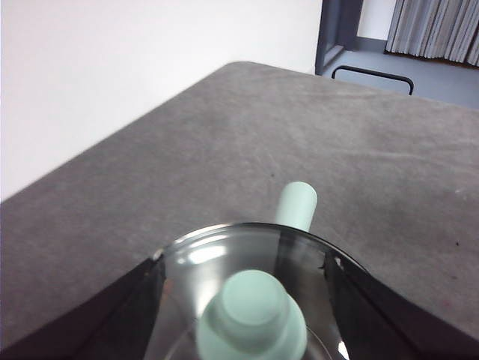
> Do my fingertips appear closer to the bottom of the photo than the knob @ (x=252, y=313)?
No.
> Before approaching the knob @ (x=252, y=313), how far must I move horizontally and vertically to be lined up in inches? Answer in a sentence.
You'd go 0.1 in to the right and 1.2 in down.
